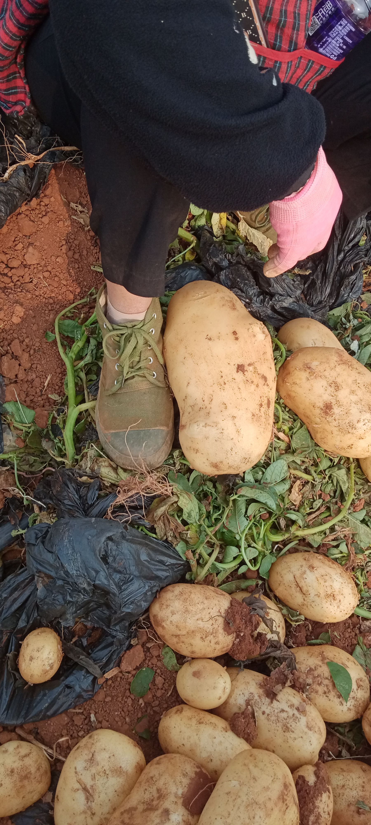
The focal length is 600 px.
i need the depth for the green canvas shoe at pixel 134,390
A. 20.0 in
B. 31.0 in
B.
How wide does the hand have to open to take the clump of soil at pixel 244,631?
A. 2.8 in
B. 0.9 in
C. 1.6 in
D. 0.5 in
C.
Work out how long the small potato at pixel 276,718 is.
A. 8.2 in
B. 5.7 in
B.
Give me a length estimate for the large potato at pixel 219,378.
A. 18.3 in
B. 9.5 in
B.
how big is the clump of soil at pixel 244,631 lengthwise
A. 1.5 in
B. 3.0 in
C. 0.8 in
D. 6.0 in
B.
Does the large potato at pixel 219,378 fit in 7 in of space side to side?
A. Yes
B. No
A.
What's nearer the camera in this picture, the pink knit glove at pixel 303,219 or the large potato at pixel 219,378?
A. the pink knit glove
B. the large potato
A.
